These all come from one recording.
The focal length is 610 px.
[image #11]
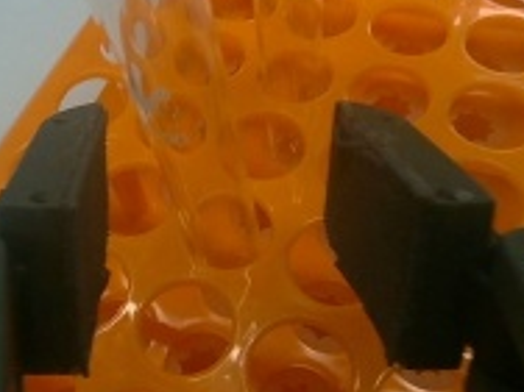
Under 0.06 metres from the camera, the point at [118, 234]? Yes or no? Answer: No.
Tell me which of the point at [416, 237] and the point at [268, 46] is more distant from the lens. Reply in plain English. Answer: Farther: the point at [268, 46]
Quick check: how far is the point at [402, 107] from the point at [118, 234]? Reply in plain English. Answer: It comes to 0.075 metres.
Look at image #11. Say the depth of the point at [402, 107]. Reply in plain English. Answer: Maybe 0.152 metres.
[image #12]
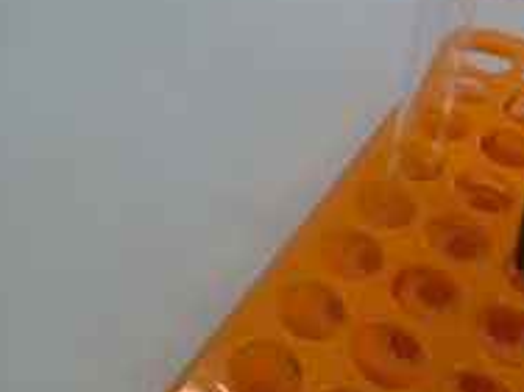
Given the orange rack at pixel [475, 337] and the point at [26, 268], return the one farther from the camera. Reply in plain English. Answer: Farther: the point at [26, 268]
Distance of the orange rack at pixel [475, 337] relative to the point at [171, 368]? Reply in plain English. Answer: Approximately 0.096 metres.
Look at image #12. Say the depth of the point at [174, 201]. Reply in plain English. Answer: It's roughly 0.256 metres from the lens.
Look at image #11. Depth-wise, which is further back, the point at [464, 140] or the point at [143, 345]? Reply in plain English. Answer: It would be the point at [464, 140].
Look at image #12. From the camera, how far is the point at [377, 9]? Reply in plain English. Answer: I'd say 0.354 metres.
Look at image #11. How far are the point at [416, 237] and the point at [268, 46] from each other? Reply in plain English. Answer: About 0.083 metres, straight-line.
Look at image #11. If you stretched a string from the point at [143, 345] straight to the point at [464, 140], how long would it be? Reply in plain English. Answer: Best guess: 0.081 metres.
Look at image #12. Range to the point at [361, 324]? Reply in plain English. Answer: I'd estimate 0.169 metres.
